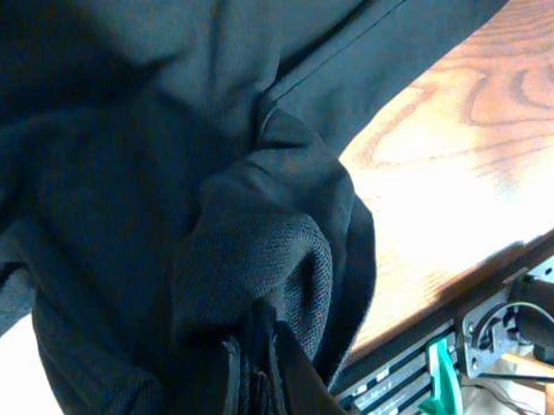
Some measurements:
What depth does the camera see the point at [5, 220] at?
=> 169 mm.
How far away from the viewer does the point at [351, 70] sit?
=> 280 mm.
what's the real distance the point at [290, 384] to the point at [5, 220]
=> 171 mm.
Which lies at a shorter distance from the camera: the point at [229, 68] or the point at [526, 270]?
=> The point at [229, 68].
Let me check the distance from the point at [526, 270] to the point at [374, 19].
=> 312 mm.
